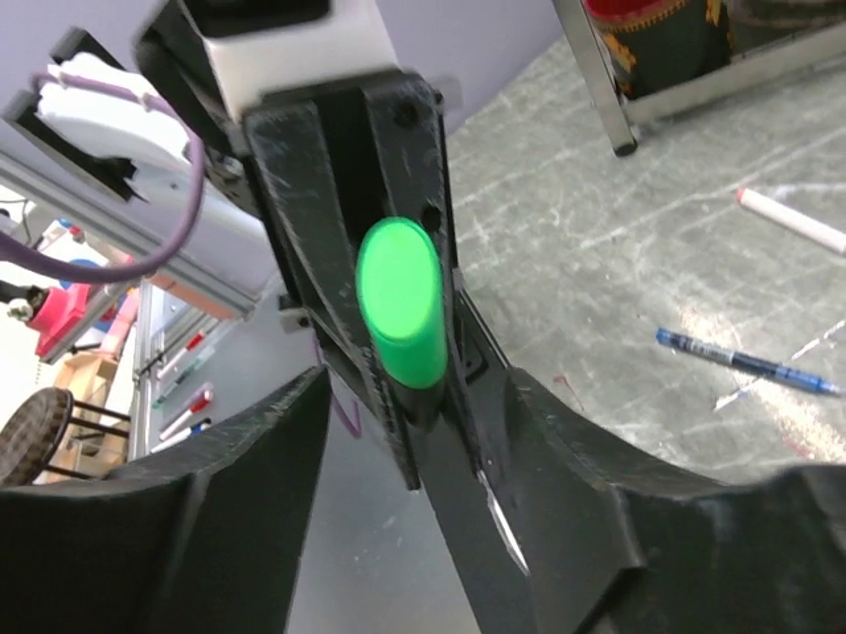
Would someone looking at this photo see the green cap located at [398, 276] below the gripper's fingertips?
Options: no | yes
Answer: no
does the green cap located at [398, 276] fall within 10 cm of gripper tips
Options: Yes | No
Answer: Yes
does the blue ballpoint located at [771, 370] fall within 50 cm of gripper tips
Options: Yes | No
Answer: Yes
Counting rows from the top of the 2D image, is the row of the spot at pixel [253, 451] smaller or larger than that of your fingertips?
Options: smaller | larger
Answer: larger
